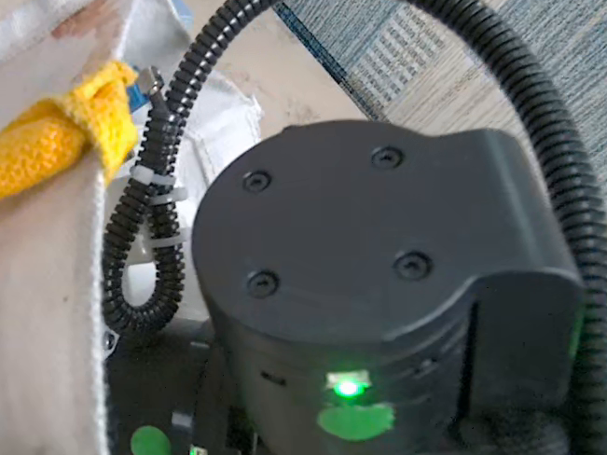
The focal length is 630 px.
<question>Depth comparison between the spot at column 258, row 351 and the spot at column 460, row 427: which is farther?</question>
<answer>the spot at column 460, row 427</answer>
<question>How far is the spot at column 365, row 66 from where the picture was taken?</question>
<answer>approximately 32.3 inches</answer>
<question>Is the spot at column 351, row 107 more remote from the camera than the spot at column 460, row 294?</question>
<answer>yes</answer>
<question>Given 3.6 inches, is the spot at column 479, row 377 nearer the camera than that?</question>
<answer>no</answer>
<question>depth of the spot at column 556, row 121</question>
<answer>approximately 6.2 inches</answer>
